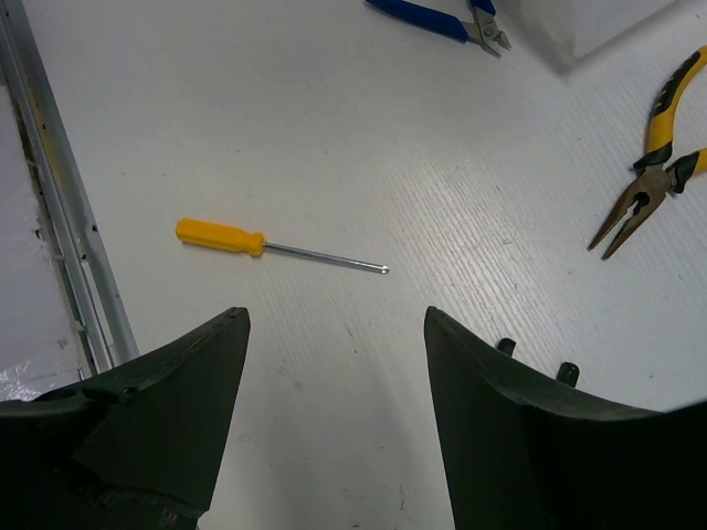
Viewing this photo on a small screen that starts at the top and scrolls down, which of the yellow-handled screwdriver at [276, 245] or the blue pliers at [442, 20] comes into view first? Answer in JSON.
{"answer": "the blue pliers"}
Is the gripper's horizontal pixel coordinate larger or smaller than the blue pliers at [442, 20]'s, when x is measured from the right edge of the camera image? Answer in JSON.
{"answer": "larger"}
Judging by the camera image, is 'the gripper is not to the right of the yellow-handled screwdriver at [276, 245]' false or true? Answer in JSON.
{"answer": "false"}
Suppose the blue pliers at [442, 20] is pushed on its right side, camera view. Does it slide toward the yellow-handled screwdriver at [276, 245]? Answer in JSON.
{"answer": "yes"}
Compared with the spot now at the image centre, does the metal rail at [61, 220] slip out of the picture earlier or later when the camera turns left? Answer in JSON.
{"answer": "later"}
